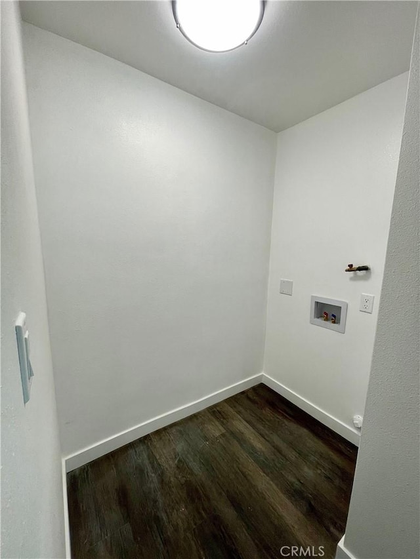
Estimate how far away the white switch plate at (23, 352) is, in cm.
42.8
